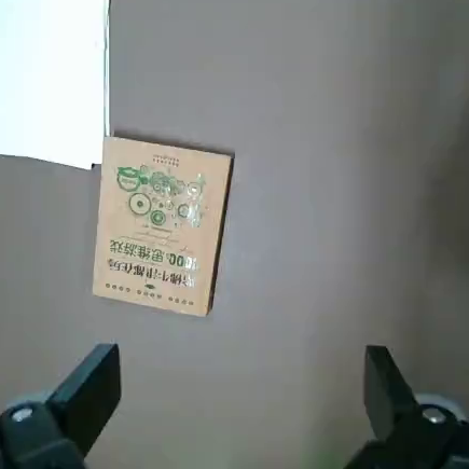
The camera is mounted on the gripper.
The tan-brown book at (163, 193) sits on which side of the fingers, left or right? Use a full sentence.
To bring the tool in line with the tan-brown book at (163, 193), nudge it left.
What's the forward offset of the tan-brown book at (163, 193) from the fingertips along the tool axis? Use a full sentence.
Only counting the approach direction, the tan-brown book at (163, 193) is forward of the fingertip plane by 16 in.
What's the image-vertical offset of the tan-brown book at (163, 193) from the gripper's line in the wrist camera? Use a full sentence.
To bring the jaws onto the tan-brown book at (163, 193) vertically in the wrist view, the gripper should travel 1 in up.
